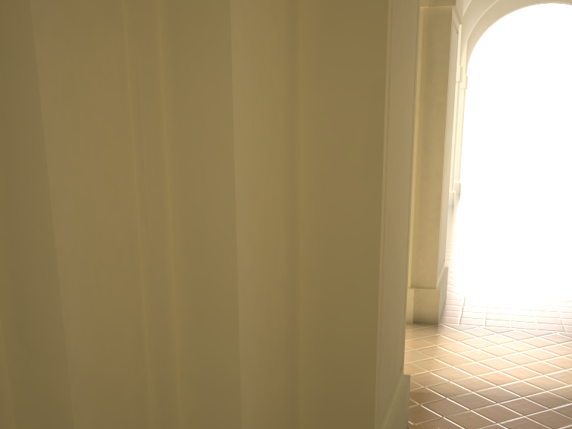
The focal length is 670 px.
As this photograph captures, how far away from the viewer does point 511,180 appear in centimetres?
3034

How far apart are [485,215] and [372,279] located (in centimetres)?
1547

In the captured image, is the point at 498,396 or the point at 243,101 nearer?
the point at 243,101

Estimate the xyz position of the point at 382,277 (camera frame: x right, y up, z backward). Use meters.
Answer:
(0.55, -0.36, -3.82)

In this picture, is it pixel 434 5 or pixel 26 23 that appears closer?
pixel 26 23

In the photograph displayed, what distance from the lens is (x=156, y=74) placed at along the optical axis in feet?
9.09

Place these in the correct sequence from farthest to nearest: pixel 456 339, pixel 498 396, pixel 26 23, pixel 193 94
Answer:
pixel 456 339, pixel 498 396, pixel 193 94, pixel 26 23

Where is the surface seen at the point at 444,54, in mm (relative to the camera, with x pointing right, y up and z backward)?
(1747, 1744, -7774)

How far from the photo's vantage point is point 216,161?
2.80 metres

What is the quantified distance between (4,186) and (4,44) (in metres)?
0.43

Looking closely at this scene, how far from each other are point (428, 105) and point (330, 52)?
450cm

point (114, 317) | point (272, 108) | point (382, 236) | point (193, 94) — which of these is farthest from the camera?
point (382, 236)

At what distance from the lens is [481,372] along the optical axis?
638cm

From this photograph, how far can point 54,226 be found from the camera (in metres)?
2.17

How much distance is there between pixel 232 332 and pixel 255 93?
105 cm

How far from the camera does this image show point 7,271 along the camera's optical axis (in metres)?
2.25

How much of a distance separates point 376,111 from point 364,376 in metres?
1.47

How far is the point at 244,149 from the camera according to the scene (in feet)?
9.48

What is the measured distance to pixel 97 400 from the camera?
2400mm

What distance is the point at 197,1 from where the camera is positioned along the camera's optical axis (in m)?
2.74

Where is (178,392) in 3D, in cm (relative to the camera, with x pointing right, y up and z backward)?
(-50, -82, -297)

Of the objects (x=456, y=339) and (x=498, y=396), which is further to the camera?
(x=456, y=339)

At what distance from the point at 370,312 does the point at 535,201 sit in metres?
19.4
